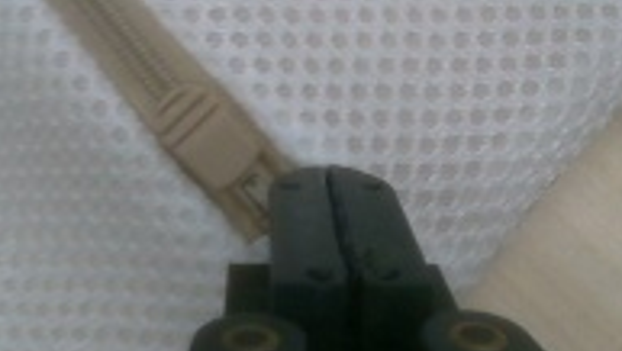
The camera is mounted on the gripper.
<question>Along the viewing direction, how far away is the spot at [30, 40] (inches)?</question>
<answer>4.9</answer>
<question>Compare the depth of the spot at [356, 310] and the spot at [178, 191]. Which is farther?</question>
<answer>spot at [178, 191]</answer>
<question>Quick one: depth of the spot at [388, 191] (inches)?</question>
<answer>3.6</answer>
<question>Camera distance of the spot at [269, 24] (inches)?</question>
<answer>4.5</answer>
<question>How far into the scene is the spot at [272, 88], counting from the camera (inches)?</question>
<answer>4.4</answer>
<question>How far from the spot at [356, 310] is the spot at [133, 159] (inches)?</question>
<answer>1.9</answer>
